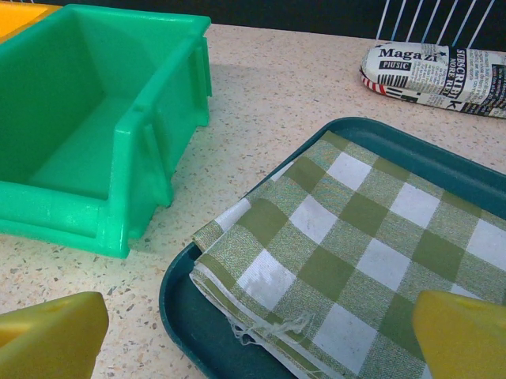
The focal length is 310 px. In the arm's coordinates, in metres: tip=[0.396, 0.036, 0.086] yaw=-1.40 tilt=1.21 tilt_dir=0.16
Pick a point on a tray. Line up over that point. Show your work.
Tray: at (195, 325)
Where the gripper would land: (254, 367)
Offset right in the picture ≈ -0.030 m
Offset up in the picture ≈ 0.019 m
Picture right, in the arm's axes = (cos(yaw), sin(yaw)) = (cos(-1.40), sin(-1.40)) = (0.170, -0.985)
Picture up, in the arm's axes = (-sin(yaw), cos(yaw)) = (0.985, 0.170)
Move = offset right × picture right + offset up × picture up = -0.030 × (0.170, -0.985) + 0.019 × (0.985, 0.170) = (0.014, 0.033) m
Goal = tip + move = (0.396, 0.036) + (0.014, 0.033) = (0.410, 0.069) m
Distance to move = √(0.014² + 0.033²) = 0.036 m
Lined up already (within 0.02 m)? 0.036 ≥ 0.02, so no
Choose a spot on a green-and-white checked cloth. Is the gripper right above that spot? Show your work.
Green-and-white checked cloth: at (319, 264)
Where the gripper would land: (254, 367)
Offset right in the picture ≈ 0.036 m
Offset up in the picture ≈ 0.052 m
Picture right, in the arm's axes = (cos(yaw), sin(yaw)) = (cos(-1.40), sin(-1.40)) = (0.170, -0.985)
Picture up, in the arm's axes = (-sin(yaw), cos(yaw)) = (0.985, 0.170)
Move = offset right × picture right + offset up × picture up = 0.036 × (0.170, -0.985) + 0.052 × (0.985, 0.170) = (0.057, -0.027) m
Goal = tip + move = (0.396, 0.036) + (0.057, -0.027) = (0.453, 0.009) m
Distance to move = √(0.057² + (-0.027)²) = 0.063 m
Lined up (within 0.02 m)? 0.063 ≥ 0.02, so no
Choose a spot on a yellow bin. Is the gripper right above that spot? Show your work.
Yellow bin: at (18, 16)
Where the gripper would land: (254, 367)
Offset right in the picture ≈ -0.195 m
Offset up in the picture ≈ 0.239 m
Picture right, in the arm's axes = (cos(yaw), sin(yaw)) = (cos(-1.40), sin(-1.40)) = (0.170, -0.985)
Picture up, in the arm's axes = (-sin(yaw), cos(yaw)) = (0.985, 0.170)
Move = offset right × picture right + offset up × picture up = -0.195 × (0.170, -0.985) + 0.239 × (0.985, 0.170) = (0.202, 0.233) m
Goal = tip + move = (0.396, 0.036) + (0.202, 0.233) = (0.598, 0.269) m
Distance to move = √(0.202² + 0.233²) = 0.308 m
Lined up (within 0.02 m)? 0.308 ≥ 0.02, so no
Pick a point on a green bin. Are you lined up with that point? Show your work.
Green bin: at (106, 86)
Where the gripper would land: (254, 367)
Offset right in the picture ≈ -0.140 m
Offset up in the picture ≈ 0.231 m
Picture right, in the arm's axes = (cos(yaw), sin(yaw)) = (cos(-1.40), sin(-1.40)) = (0.170, -0.985)
Picture up, in the arm's axes = (-sin(yaw), cos(yaw)) = (0.985, 0.170)
Move = offset right × picture right + offset up × picture up = -0.140 × (0.170, -0.985) + 0.231 × (0.985, 0.170) = (0.204, 0.177) m
Goal = tip + move = (0.396, 0.036) + (0.204, 0.177) = (0.600, 0.213) m
Distance to move = √(0.204² + 0.177²) = 0.270 m
Lined up (within 0.02 m)? 0.270 ≥ 0.02, so no
